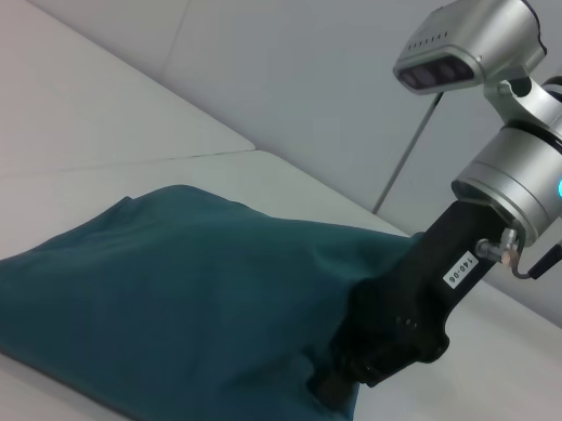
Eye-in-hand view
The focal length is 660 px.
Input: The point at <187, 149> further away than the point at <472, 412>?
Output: yes
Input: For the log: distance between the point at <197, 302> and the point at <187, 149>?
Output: approximately 391 mm
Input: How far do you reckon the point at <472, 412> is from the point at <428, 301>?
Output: approximately 177 mm
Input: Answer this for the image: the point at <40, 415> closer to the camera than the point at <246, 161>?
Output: yes
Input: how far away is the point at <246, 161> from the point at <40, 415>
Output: approximately 543 mm
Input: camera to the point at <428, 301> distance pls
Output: approximately 381 mm
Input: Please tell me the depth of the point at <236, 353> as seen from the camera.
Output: approximately 400 mm
